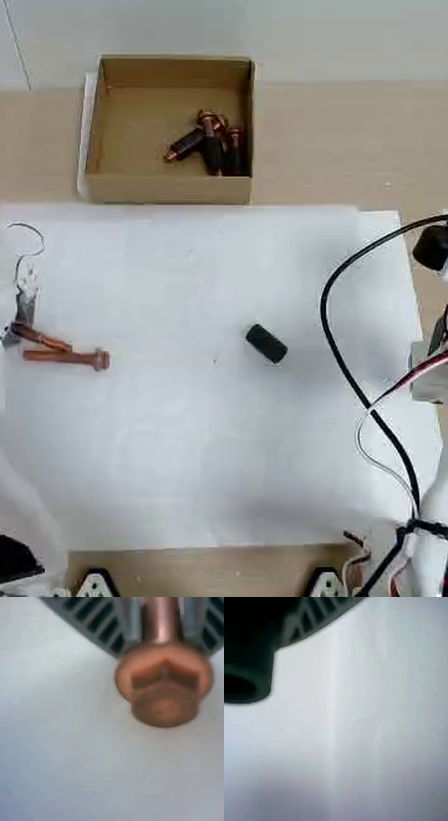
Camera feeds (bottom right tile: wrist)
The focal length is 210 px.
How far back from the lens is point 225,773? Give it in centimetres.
21.9 centimetres
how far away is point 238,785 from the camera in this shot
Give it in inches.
8.8 inches
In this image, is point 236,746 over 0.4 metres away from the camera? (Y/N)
N
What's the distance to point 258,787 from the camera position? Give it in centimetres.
22.3 centimetres
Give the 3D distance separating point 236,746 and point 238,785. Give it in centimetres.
4.6 centimetres
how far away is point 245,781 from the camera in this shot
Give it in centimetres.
22.1 centimetres
